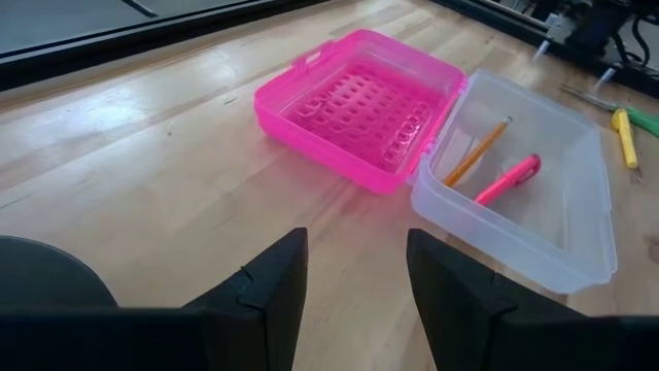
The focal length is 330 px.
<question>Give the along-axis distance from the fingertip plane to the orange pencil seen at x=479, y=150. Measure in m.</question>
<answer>0.19 metres</answer>
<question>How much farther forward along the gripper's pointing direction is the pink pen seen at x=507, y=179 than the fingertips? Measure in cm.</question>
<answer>16 centimetres</answer>
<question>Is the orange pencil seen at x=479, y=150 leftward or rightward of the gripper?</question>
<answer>right</answer>
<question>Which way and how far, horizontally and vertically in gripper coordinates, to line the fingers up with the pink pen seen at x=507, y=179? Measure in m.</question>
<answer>right: 0.13 metres / down: 0.03 metres</answer>
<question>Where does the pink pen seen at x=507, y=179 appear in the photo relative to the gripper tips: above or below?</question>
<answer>above</answer>
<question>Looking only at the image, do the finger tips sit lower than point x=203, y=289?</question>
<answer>no</answer>
